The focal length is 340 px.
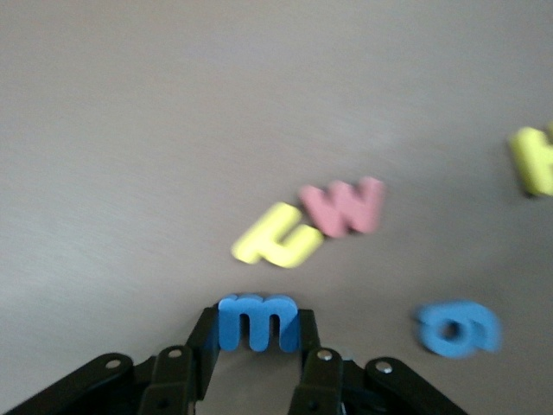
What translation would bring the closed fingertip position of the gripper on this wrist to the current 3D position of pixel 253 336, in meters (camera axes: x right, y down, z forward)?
(-0.001, -0.007, -0.016)

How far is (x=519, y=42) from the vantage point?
164mm

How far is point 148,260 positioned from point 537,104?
0.204m

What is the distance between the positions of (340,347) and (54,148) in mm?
167

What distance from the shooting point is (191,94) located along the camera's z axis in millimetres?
162

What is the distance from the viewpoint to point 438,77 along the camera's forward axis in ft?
0.536

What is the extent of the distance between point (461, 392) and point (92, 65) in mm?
238

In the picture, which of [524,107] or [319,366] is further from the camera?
[524,107]

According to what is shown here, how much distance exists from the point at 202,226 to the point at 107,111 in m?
0.072

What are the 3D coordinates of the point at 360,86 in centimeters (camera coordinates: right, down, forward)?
(4.0, -6.1, 16.3)

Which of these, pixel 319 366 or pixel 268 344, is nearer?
pixel 319 366

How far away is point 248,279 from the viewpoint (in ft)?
0.523

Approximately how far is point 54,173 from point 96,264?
0.158 ft

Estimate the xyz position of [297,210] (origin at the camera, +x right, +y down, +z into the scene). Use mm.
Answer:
(9, 0, 161)

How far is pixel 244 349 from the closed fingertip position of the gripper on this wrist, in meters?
0.009

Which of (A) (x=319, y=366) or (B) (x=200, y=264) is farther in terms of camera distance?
(B) (x=200, y=264)

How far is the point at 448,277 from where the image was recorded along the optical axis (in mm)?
160

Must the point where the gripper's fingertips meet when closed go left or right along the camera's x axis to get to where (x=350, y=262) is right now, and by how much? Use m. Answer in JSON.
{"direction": "right", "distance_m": 0.044}

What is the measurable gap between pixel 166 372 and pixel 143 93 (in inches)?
4.93

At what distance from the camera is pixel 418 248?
0.527 feet

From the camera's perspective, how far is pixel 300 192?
0.529 feet

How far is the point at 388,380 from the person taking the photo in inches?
4.00

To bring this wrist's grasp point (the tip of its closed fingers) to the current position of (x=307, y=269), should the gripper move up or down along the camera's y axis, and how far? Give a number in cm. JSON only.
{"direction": "up", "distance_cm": 3.5}

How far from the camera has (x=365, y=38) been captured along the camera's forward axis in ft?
0.537

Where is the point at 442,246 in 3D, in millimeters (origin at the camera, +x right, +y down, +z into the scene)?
(79, 17, 161)
